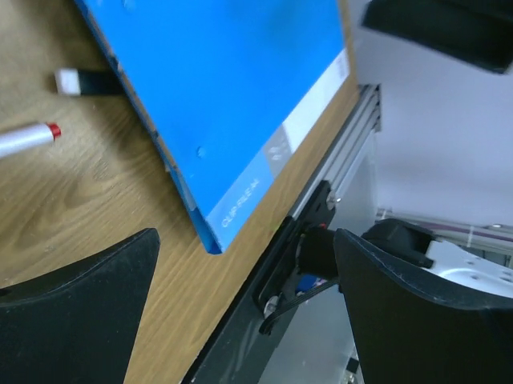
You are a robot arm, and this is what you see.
fingers to the blue cover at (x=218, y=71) forward along the gripper's axis:
11.3cm
fingertips to the white marker at (x=34, y=135):
11.0cm
lateral correction for the blue cover:
Left 2.0cm
